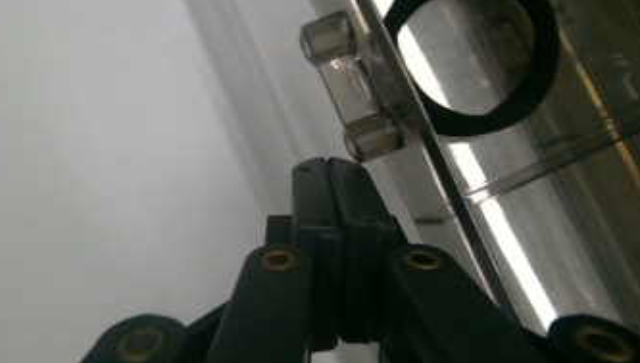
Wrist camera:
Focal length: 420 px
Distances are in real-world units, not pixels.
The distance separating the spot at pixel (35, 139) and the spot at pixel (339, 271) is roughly 0.11 meters.
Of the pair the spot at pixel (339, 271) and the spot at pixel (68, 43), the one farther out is the spot at pixel (68, 43).
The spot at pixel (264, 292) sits 0.06 meters from the camera.
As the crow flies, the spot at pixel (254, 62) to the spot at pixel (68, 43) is 0.06 meters.
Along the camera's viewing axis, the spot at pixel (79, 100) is 0.13 meters out.
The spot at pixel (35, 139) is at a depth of 0.12 meters.
